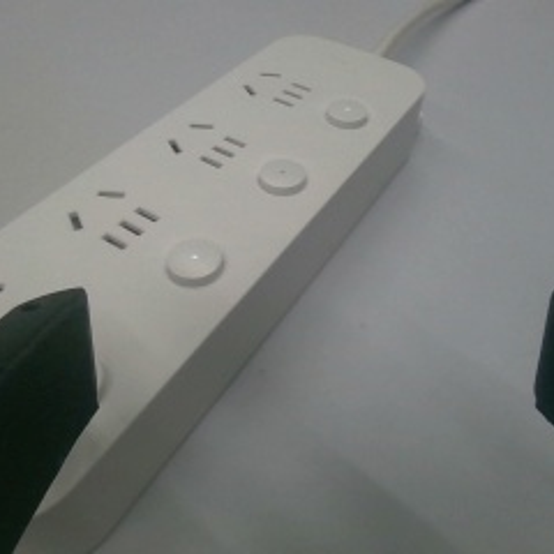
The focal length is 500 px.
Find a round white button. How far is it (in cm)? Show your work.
Location: (195, 259)
Opposite edges: (167, 263), (222, 263)
Size in pixels = 222 − 167 = 55 px
Actual size ≈ 1.4 cm
Depth = focal length × actual size / size in pixels = 500 × 1.4 / 55 = 12.7 cm
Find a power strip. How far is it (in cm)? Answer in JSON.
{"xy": [195, 229], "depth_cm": 13.8}
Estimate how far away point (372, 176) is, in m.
0.18
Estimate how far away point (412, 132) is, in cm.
19.5
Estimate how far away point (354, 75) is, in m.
0.19
